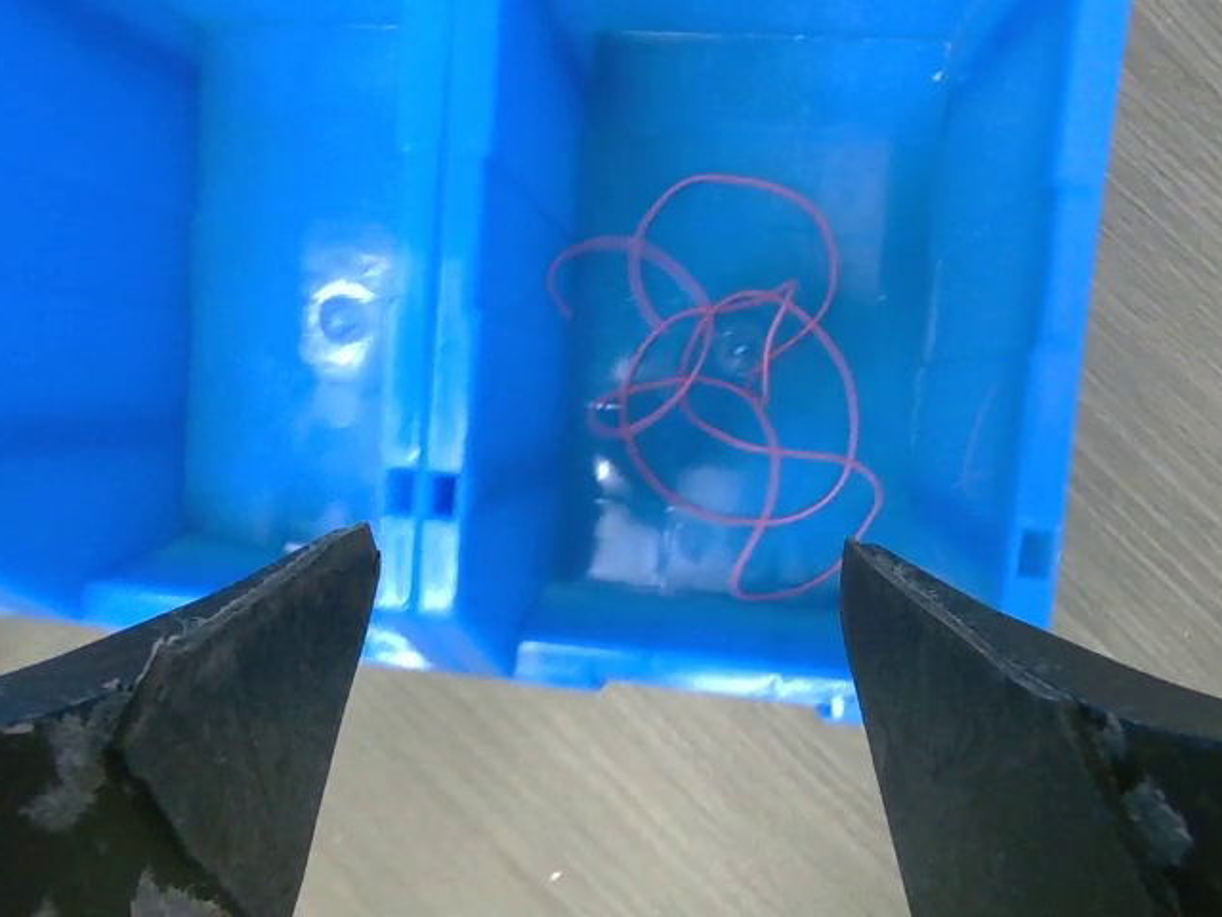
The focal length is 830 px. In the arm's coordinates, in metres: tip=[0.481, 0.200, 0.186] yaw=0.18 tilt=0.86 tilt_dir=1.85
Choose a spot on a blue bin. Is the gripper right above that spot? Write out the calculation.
Blue bin: pixel (224, 209)
Where the gripper would land: (659, 495)
Error right in the picture: about -0.169 m
Error up in the picture: about 0.108 m
Picture right, in the arm's axes = (cos(yaw), sin(yaw)) = (cos(0.18), sin(0.18)) = (0.984, 0.179)
Picture up, in the arm's axes = (-sin(yaw), cos(yaw)) = (-0.179, 0.984)
Move = error right * picture right + error up * picture up = -0.169 * (0.984, 0.179) + 0.108 * (-0.179, 0.984) = (-0.186, 0.076) m
New position = tip + move = (0.481, 0.200) + (-0.186, 0.076) = (0.295, 0.276) m
Length of the move = sqrt((-0.186)^2 + 0.076^2) = 0.201 m
Lined up (within 0.02 m)? 0.201 >= 0.02, so no
